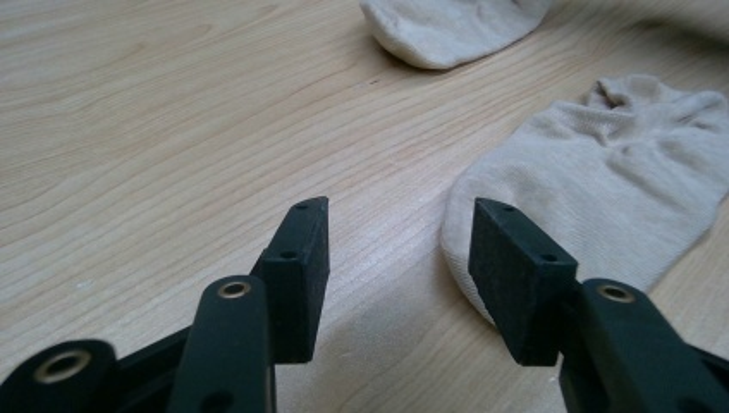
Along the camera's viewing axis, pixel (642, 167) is 6 inches out.
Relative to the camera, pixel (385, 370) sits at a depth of 4 inches.
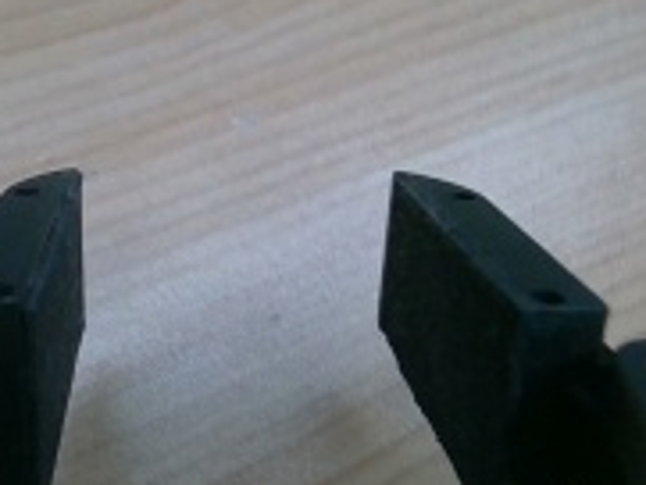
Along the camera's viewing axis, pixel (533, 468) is 3 inches out.
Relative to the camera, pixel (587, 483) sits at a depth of 3 inches.
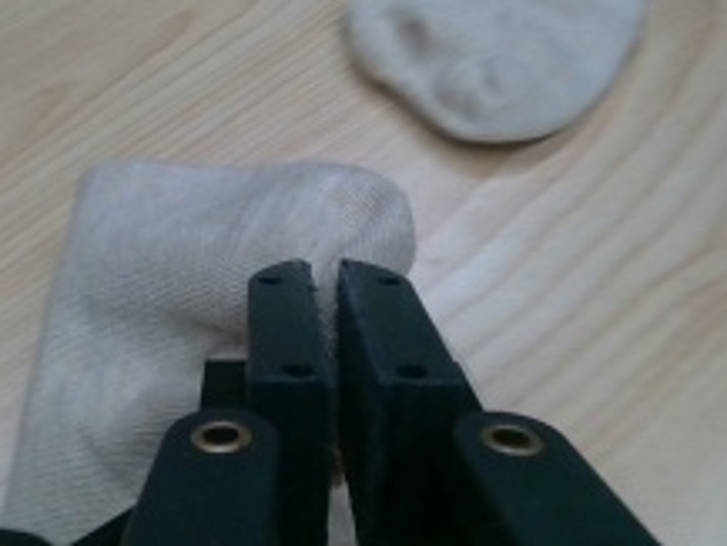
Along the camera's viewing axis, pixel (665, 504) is 6 inches out.
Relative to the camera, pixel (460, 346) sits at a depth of 7 inches.
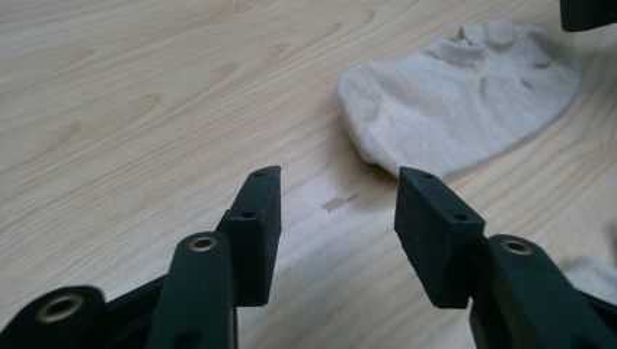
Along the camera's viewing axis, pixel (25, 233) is 5 inches out.
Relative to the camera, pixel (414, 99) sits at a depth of 7 inches.
